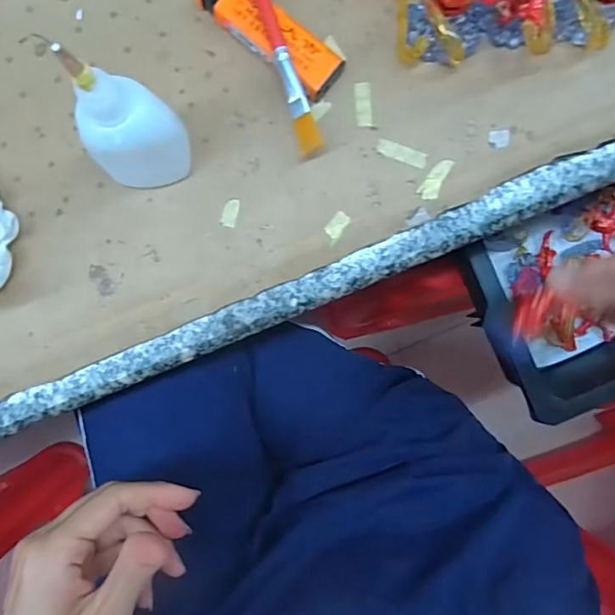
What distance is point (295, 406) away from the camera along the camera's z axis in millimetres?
399

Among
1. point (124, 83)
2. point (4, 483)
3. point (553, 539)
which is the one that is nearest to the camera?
point (124, 83)

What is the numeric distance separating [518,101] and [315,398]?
0.813 feet

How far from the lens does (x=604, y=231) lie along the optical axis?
497 mm

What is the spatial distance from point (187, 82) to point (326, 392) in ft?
0.819

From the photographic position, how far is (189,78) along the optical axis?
0.855 feet

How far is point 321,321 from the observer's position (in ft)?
3.388

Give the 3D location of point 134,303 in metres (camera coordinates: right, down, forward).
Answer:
(-0.092, -0.002, 0.257)

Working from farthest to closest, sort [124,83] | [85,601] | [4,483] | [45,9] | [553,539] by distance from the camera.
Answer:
[4,483]
[553,539]
[45,9]
[85,601]
[124,83]

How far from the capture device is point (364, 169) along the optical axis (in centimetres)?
26.3

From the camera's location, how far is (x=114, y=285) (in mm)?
256

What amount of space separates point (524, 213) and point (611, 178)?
5.0 cm

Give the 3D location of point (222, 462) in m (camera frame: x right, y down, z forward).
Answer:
(-0.067, 0.121, 0.379)

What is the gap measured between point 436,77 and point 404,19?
0.108 ft

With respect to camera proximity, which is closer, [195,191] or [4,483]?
[195,191]

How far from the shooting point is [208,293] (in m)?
0.258

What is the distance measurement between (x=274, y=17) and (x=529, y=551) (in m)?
0.343

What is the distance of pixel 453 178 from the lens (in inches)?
10.44

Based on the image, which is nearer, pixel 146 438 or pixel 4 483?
pixel 146 438

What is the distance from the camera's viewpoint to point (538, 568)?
318mm

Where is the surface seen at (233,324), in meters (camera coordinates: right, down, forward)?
(-0.041, 0.010, 0.269)

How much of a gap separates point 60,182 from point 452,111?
20.7 centimetres

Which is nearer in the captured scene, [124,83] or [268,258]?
[124,83]
